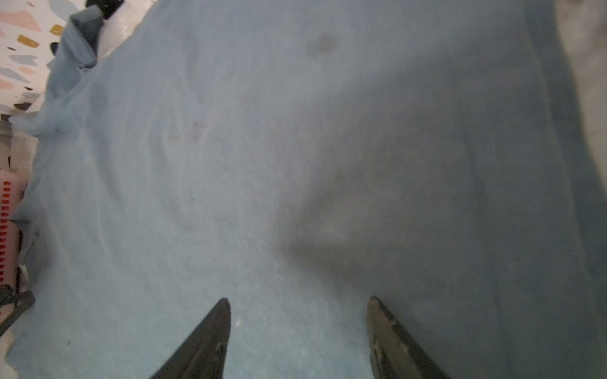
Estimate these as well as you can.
Fingertips to the cloth at (x=296, y=158), what's the distance? (Unit: cm) Roughly is fine.
around 7 centimeters

